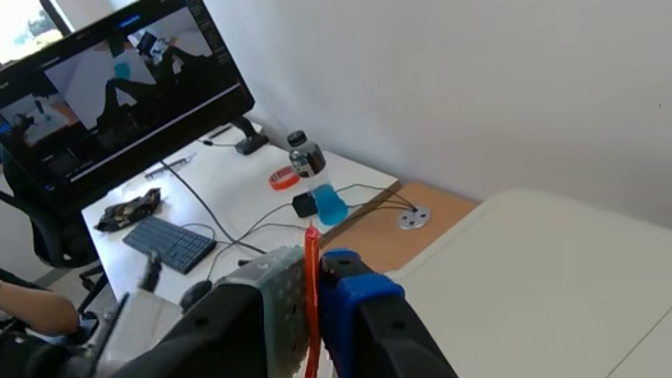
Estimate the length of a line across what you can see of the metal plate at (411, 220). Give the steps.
Physical size: about 7.4 cm
Opposite edges: (398, 224), (430, 212)
Size in the image = sqrt((430 - 398)^2 + (224 - 212)^2) = 34 px
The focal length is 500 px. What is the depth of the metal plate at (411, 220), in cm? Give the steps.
Depth = focal length * physical size / size in the image = 500 * 7.4 / 34 = 108.8 cm
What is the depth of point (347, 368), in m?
0.11
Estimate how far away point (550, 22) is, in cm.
65.7
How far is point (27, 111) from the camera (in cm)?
120.0
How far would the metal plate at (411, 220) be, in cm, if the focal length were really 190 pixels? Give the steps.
Depth = focal length * physical size / size in the image = 190 * 7.4 / 34 = 41.4 cm
